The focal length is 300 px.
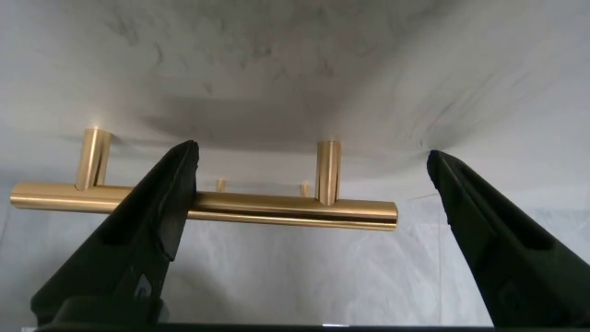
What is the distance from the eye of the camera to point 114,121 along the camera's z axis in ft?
0.41

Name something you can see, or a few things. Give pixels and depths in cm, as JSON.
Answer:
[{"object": "handle bar", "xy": [230, 211], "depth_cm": 12.2}]

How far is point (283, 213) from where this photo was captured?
12.1 centimetres

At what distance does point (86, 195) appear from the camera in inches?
4.78
